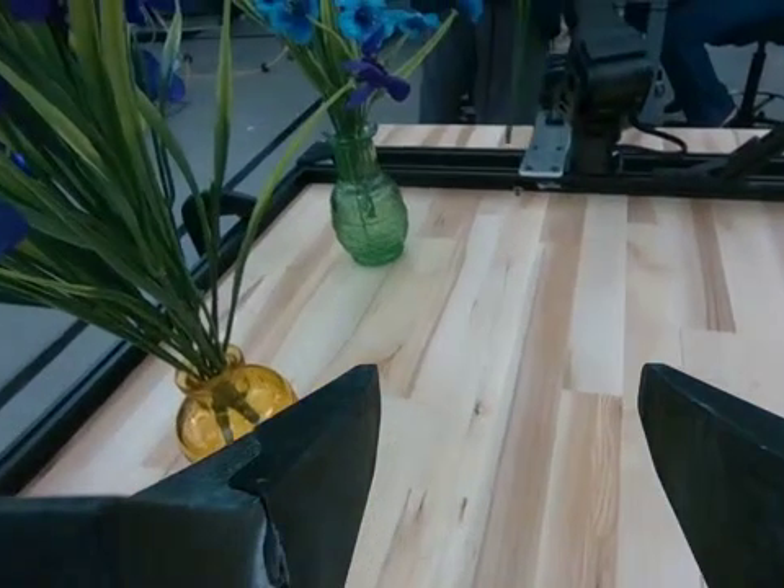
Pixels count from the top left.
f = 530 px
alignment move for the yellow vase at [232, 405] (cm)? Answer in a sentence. Slide 13.0 cm left and 9.1 cm down.
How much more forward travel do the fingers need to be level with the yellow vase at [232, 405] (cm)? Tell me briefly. 14.3 cm from the fingertips.
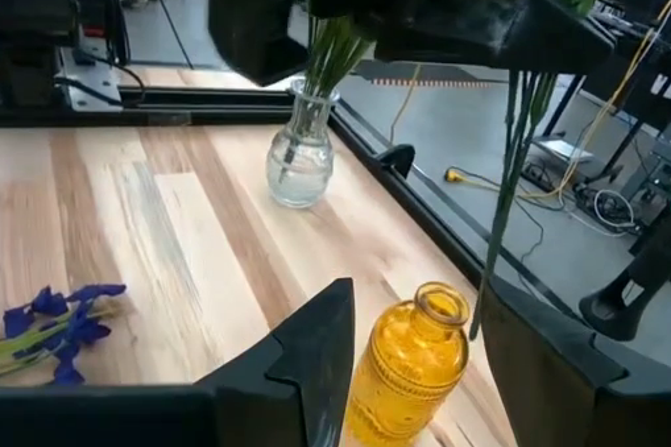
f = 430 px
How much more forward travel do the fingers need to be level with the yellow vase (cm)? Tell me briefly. 10.8 cm from the fingertips.
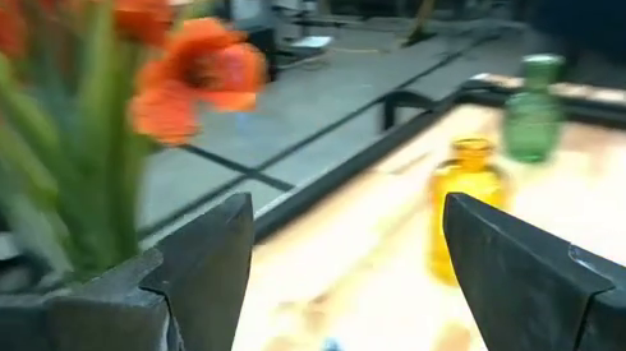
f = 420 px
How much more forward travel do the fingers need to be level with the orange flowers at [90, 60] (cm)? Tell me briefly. 4.9 cm from the fingertips.
